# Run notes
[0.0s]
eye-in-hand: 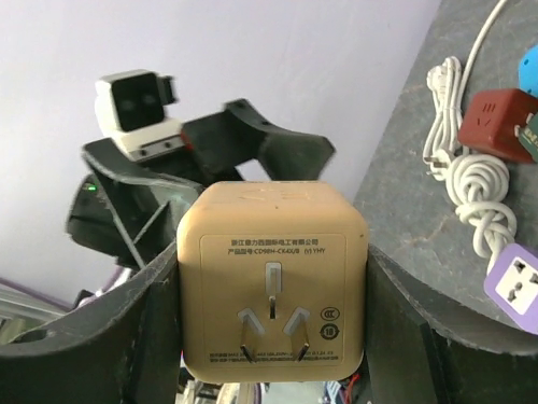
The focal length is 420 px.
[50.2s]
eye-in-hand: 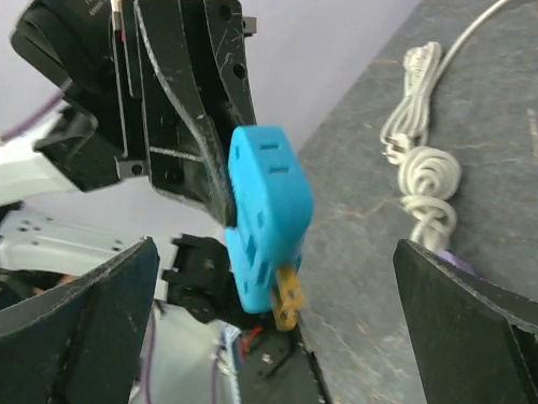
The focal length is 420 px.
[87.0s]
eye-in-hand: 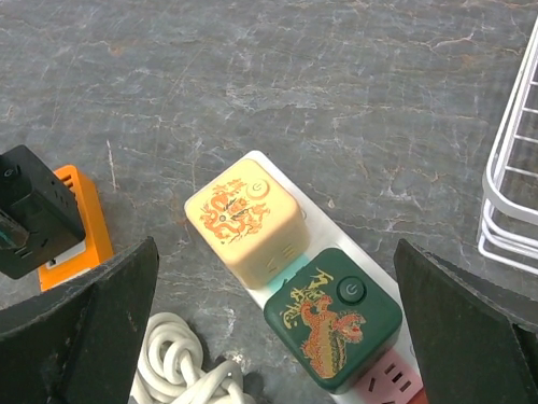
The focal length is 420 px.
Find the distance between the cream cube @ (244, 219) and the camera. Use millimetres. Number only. 251
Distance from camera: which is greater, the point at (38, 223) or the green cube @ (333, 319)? point at (38, 223)
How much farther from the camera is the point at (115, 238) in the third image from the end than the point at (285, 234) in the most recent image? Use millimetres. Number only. 104
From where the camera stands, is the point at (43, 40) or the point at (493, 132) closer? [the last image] point at (493, 132)
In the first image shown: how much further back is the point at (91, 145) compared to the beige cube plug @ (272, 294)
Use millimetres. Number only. 162
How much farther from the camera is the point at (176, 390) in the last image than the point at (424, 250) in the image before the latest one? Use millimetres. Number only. 142
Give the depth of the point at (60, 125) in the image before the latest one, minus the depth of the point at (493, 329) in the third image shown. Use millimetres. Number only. 265
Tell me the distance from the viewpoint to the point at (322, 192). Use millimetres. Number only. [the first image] 146
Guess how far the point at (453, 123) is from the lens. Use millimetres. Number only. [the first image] 497
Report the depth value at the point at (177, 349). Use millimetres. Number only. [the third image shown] 267
